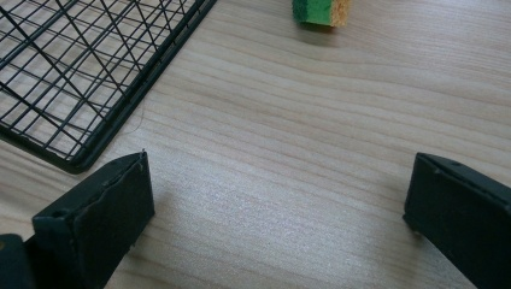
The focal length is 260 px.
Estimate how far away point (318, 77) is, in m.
0.122
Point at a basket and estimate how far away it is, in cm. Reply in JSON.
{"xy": [86, 99], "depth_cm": 10.5}
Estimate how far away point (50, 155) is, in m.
0.092
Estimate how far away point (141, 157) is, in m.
0.076
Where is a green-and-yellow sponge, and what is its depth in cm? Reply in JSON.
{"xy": [326, 12], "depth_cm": 11.9}
